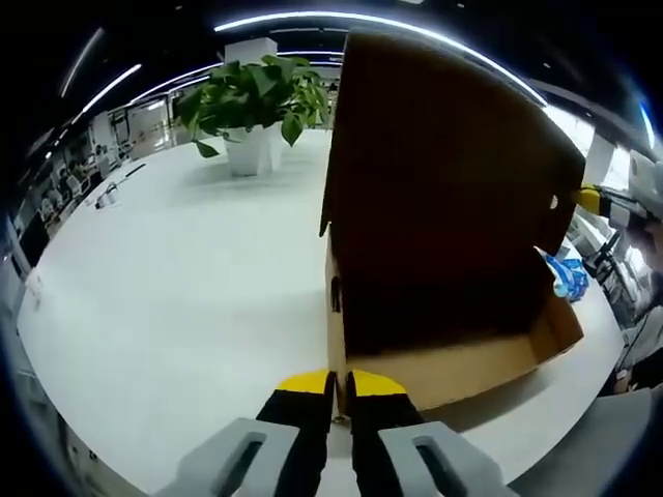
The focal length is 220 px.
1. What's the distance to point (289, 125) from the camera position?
Approximately 33.3 cm
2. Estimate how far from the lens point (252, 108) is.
Approximately 30.2 cm
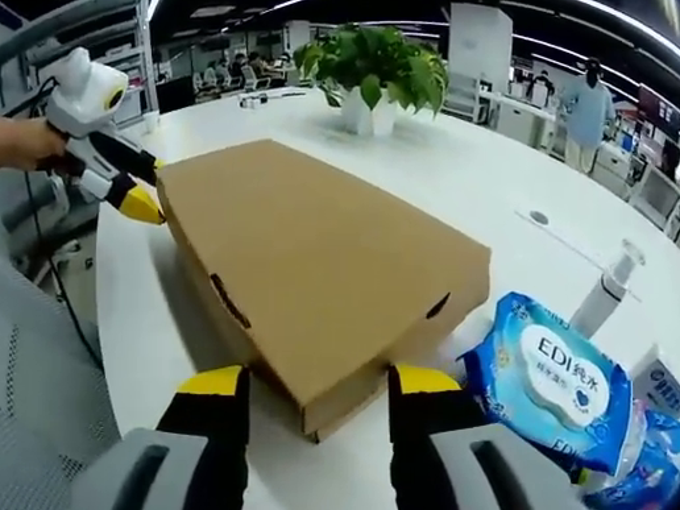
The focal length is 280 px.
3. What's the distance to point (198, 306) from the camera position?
Approximately 23.8 cm
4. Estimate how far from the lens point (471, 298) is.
Approximately 16.0 cm
